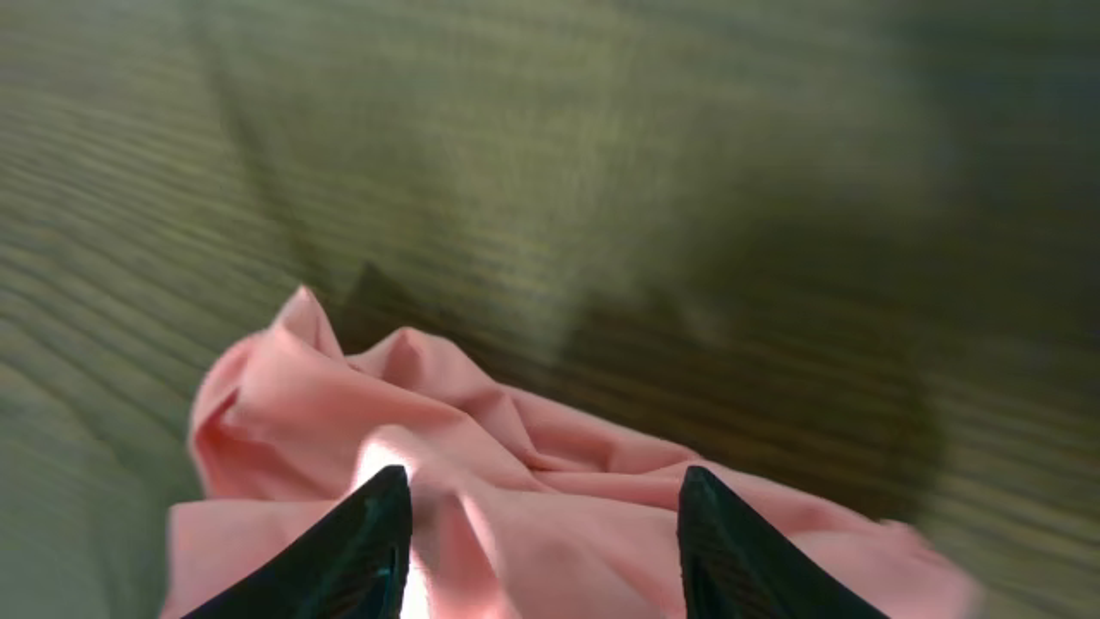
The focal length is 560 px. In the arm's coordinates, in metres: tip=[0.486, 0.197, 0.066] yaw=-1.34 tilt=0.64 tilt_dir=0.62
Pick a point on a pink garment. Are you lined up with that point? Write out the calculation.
Pink garment: pixel (543, 484)
Spot straight below the gripper: (611, 462)
Error right in the picture ≈ -0.019 m
Error up in the picture ≈ -0.006 m
Picture right, in the arm's axes = (cos(yaw), sin(yaw)) = (cos(-1.34), sin(-1.34)) = (0.229, -0.973)
Picture up, in the arm's axes = (-sin(yaw), cos(yaw)) = (0.973, 0.229)
Move = error right × picture right + error up × picture up = -0.019 × (0.229, -0.973) + (-0.006) × (0.973, 0.229) = (-0.010, 0.017) m
Goal = tip + move = (0.486, 0.197) + (-0.010, 0.017) = (0.476, 0.214) m
Length of the move = √((-0.010)² + 0.017²) = 0.01972 m
Lined up (within 0.02 m)? 0.01972 < 0.02, so yes
